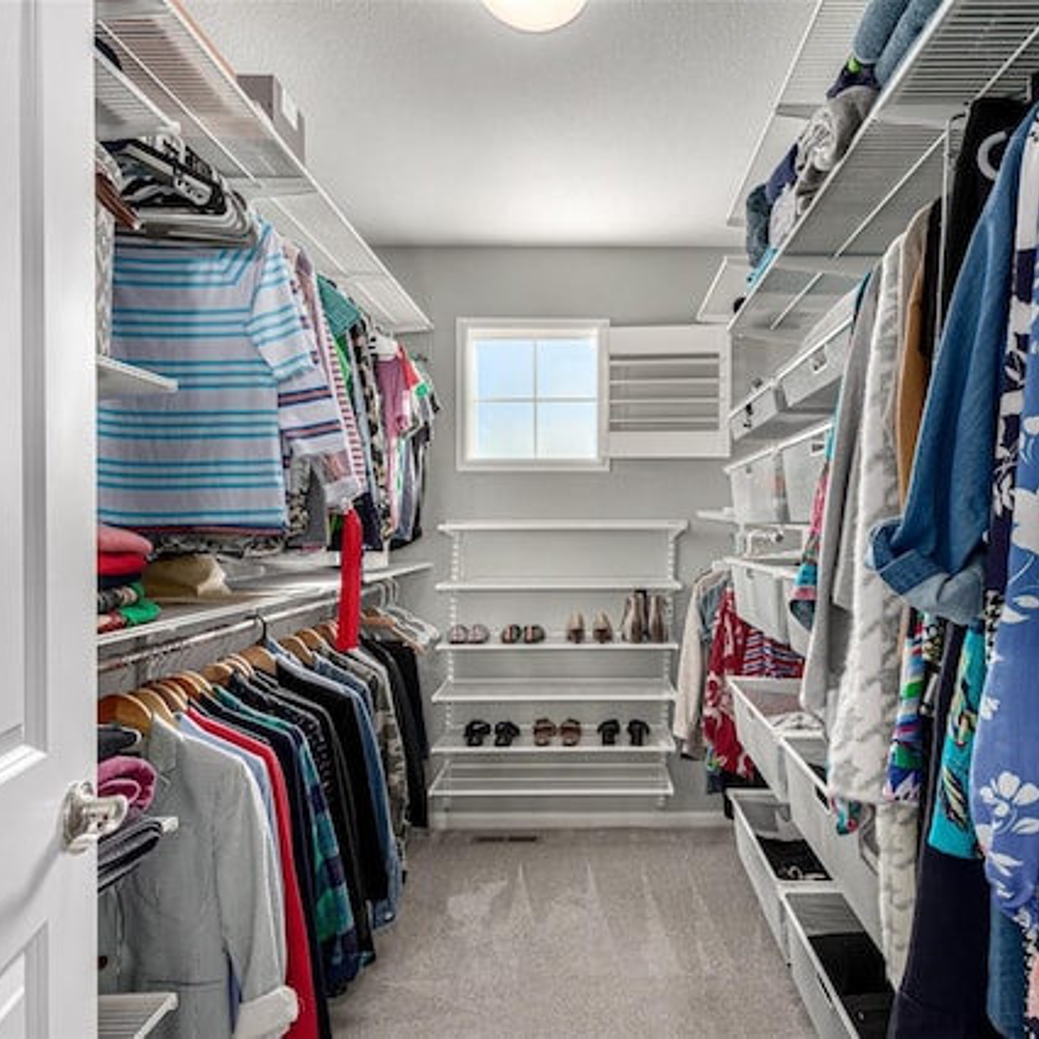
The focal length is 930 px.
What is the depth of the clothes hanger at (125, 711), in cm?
165.3
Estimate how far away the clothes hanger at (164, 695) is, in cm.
180.3
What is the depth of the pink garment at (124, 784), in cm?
128.6
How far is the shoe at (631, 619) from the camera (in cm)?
385.4
